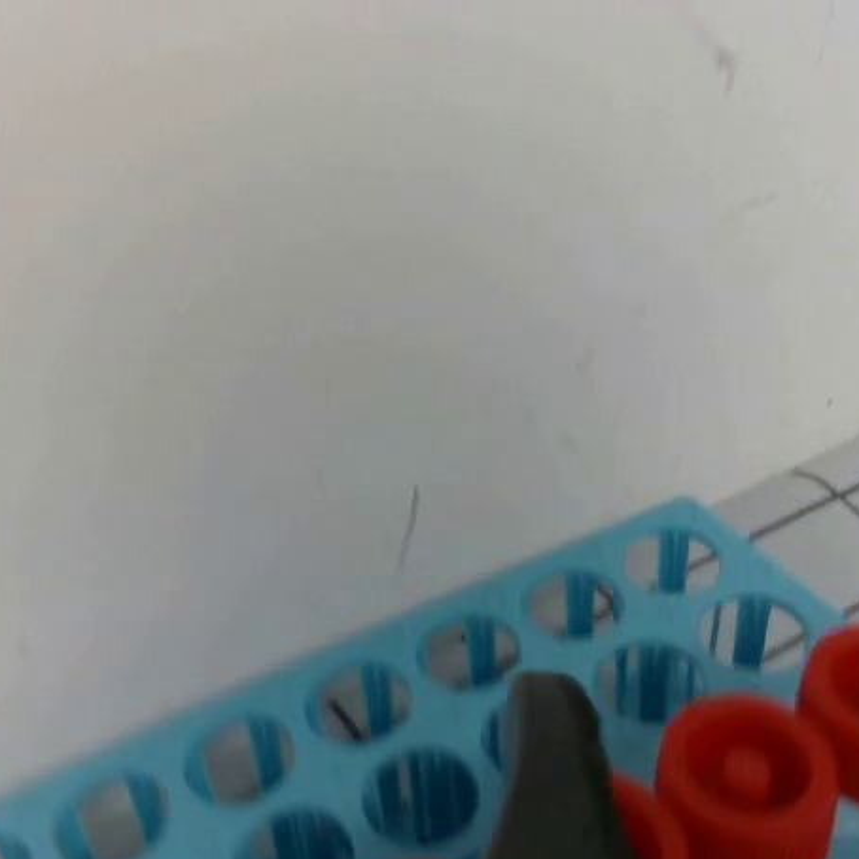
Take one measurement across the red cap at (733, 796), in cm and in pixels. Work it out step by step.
Real span ≈ 2.8 cm
Edge pixels: (657, 796), (837, 796)
Apparent span = 837 - 657 = 180 px
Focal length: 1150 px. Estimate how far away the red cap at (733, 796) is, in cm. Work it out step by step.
Depth = focal length × real span / apparent span = 1150 × 2.8 / 180 = 17.9 cm
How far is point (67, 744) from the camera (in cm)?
33.2
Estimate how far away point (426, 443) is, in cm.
34.4
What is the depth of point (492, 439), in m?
0.356
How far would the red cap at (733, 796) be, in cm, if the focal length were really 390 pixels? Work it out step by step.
Depth = focal length × real span / apparent span = 390 × 2.8 / 180 = 6.1 cm
